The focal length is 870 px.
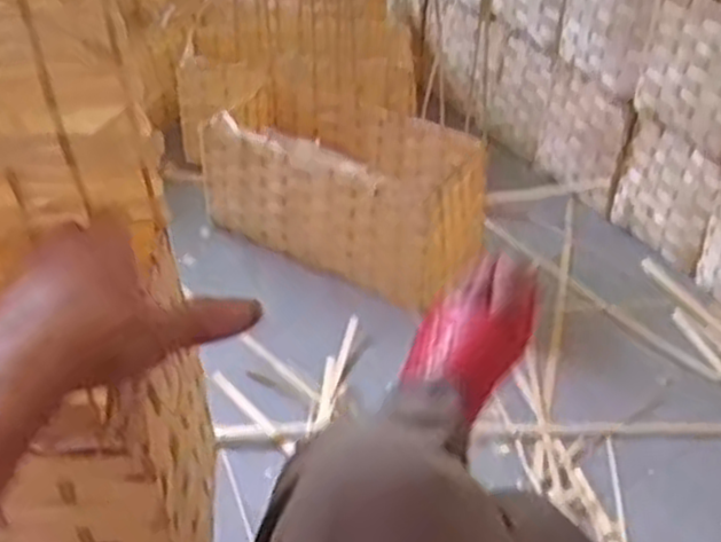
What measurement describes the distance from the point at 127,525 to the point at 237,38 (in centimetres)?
139.3

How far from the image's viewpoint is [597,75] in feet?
4.797

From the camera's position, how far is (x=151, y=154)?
506 mm

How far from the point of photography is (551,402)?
1199 millimetres

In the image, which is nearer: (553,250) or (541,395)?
(541,395)

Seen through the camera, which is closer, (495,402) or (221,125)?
(495,402)

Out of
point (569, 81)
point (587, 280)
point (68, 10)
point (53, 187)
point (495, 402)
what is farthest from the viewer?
point (569, 81)

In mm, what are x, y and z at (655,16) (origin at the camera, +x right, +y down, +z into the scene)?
(440, -381, 1331)

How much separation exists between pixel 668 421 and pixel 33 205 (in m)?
0.898

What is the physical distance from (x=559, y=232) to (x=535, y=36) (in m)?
0.377

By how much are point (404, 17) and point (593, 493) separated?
1.154m

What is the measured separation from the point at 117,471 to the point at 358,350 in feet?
2.797

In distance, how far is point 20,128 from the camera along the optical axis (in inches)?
19.31

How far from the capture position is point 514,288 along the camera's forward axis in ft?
2.339

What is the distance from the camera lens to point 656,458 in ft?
3.593

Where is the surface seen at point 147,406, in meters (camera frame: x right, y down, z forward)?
(-0.108, 0.068, 0.436)

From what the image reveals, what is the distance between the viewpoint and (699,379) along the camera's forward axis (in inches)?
47.51

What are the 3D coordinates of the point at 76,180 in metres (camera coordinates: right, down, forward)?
(-0.170, -0.054, 0.516)

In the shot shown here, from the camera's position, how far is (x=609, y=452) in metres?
1.096

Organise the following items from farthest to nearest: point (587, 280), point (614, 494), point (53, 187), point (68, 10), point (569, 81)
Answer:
point (569, 81), point (587, 280), point (614, 494), point (53, 187), point (68, 10)

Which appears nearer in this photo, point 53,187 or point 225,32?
point 53,187

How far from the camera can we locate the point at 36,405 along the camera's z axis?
31.9 centimetres

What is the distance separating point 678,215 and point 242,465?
76.4cm
